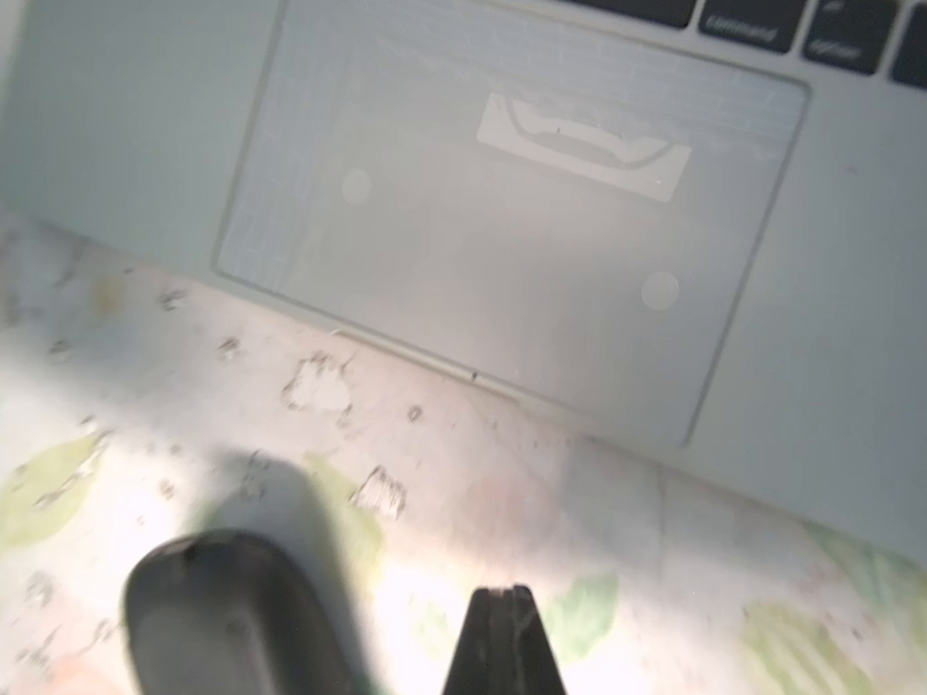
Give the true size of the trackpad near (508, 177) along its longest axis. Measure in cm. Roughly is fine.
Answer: About 14 centimetres.
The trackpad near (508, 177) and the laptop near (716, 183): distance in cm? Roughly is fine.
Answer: Around 5 centimetres.
